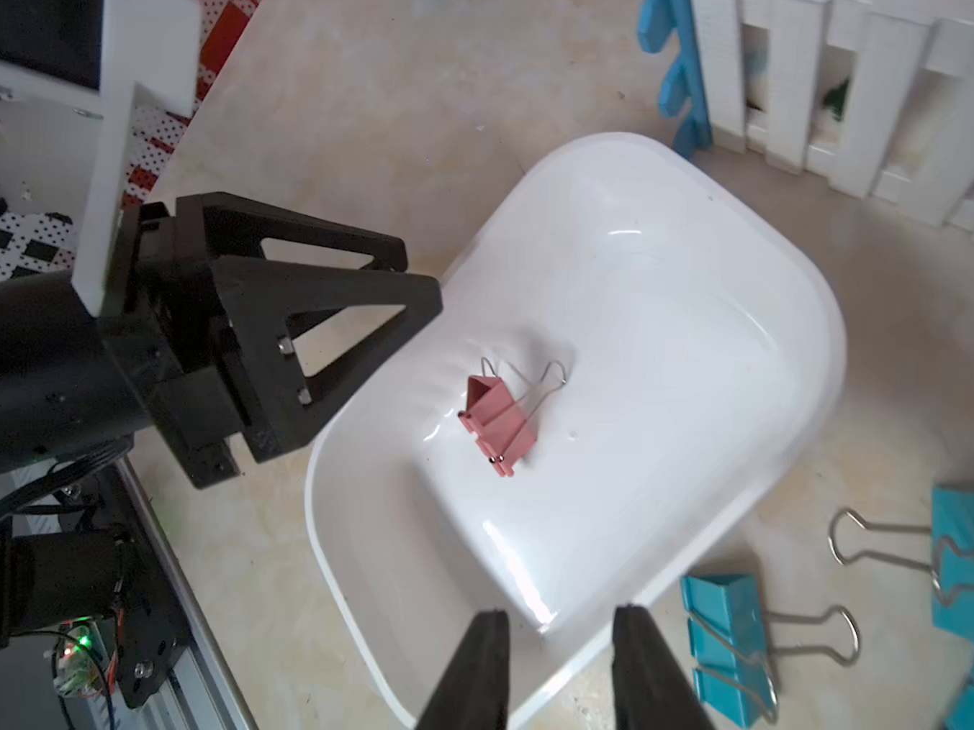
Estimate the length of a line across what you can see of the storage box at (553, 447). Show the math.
Actual size: about 24.4 cm
Endpoints: (370, 670), (749, 209)
Size in pixels = sqrt((749 - 370)^2 + (670 - 209)^2) = 597 px
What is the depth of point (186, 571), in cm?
37.6
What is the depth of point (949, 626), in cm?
18.4
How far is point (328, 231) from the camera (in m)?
0.216
